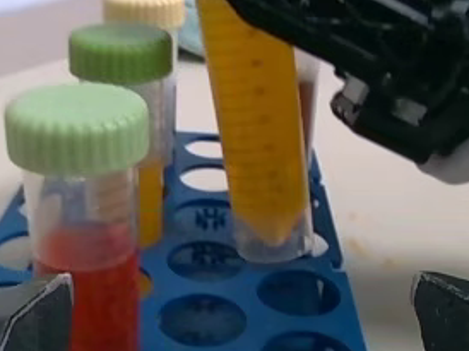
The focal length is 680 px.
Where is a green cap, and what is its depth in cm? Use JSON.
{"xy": [84, 129], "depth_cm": 15.0}
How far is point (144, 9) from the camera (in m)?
0.26
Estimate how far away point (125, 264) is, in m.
0.17
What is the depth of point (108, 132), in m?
0.15
